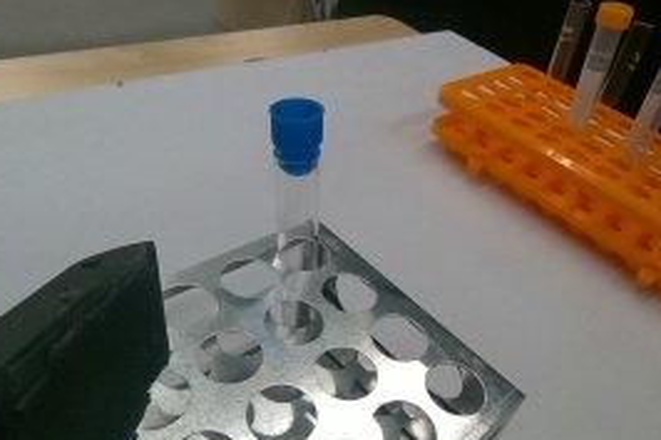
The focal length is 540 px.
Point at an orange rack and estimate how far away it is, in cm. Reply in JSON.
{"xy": [657, 207], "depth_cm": 32.6}
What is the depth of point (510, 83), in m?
0.431
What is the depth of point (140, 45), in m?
0.495
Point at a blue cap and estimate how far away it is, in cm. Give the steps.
Location: (296, 113)
Edge pixels: (296, 98), (296, 175)
Size in the image = 175 - 98 = 77 px
True size ≈ 2.3 cm
Distance = focal length * true size / size in the image = 540 * 2.3 / 77 = 16.1 cm
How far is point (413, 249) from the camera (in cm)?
32.5
